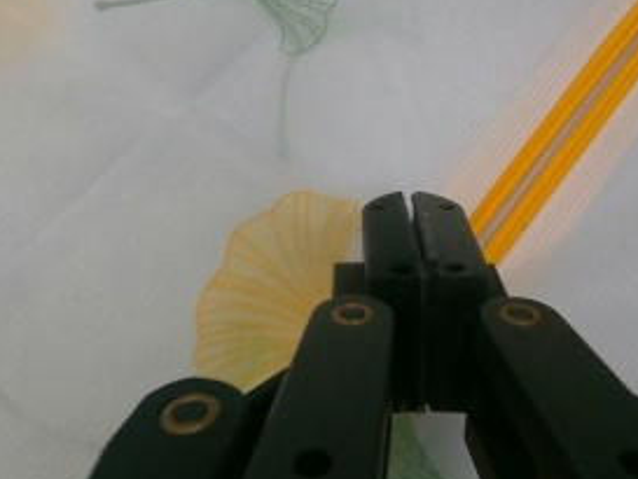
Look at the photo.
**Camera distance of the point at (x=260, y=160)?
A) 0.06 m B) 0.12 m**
B)

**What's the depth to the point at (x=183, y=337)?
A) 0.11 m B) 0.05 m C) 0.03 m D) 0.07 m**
A)

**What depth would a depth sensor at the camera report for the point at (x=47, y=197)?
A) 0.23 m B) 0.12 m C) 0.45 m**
B)

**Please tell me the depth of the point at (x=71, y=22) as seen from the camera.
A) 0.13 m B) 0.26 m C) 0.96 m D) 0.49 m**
A)

